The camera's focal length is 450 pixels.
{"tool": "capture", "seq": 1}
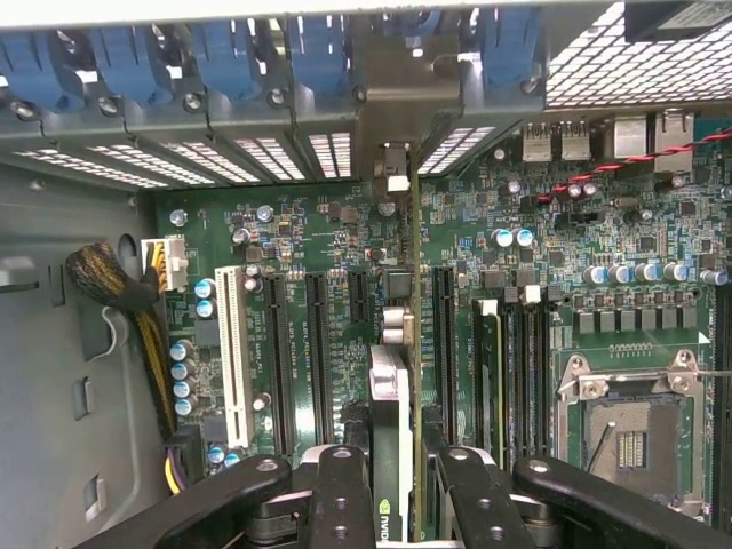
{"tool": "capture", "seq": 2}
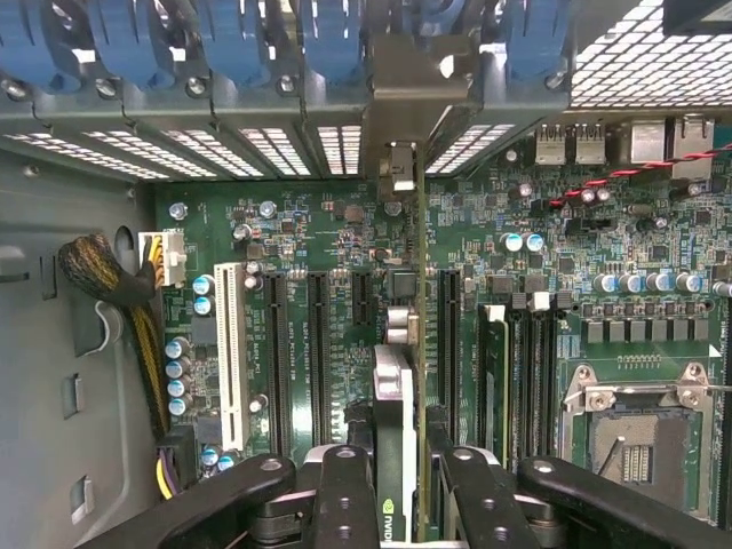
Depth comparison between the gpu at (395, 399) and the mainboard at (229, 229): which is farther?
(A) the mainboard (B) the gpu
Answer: (A)
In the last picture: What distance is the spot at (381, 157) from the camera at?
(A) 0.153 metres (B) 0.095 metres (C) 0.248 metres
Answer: (A)
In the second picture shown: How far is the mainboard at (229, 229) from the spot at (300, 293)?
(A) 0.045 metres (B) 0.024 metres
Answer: (A)
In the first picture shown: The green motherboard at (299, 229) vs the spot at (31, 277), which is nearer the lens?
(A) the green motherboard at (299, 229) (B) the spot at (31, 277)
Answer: (B)
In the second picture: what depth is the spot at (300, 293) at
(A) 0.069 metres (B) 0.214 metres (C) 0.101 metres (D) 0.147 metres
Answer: (B)
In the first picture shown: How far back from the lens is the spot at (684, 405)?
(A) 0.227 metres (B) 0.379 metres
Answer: (A)
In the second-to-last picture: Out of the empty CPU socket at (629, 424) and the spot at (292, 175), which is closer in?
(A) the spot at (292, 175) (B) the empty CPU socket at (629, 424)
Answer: (A)
